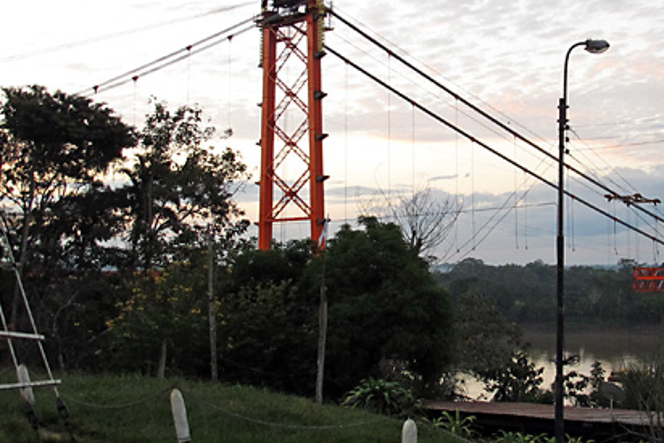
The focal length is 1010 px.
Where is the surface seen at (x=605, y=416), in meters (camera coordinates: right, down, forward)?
(6.14, 4.40, 22.34)

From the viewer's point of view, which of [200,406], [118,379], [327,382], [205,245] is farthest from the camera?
[205,245]

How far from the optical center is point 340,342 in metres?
25.8

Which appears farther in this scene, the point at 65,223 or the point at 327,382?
the point at 65,223

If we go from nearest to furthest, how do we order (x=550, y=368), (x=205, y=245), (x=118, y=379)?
(x=118, y=379)
(x=205, y=245)
(x=550, y=368)

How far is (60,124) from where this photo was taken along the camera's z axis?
111 feet

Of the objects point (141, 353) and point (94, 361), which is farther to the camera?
point (94, 361)

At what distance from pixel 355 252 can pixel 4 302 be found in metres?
13.6

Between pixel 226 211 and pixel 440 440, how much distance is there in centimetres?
2420

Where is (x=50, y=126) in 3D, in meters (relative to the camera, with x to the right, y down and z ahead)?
(-9.09, -3.12, 34.14)

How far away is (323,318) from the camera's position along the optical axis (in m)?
24.8

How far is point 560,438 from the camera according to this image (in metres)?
16.2

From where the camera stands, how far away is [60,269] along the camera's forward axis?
36.0 metres

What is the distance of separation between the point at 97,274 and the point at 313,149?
8829 mm

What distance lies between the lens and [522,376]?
102 feet

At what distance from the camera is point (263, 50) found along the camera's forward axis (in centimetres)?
3643

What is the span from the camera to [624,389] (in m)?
28.5

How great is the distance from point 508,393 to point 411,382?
6.20 metres

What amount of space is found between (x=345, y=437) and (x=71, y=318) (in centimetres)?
2341

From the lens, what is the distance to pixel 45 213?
117ft

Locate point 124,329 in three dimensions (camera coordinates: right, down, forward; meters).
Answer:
(-5.40, 2.83, 27.54)

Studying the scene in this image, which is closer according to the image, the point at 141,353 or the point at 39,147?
the point at 141,353

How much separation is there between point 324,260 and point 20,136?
12699 millimetres
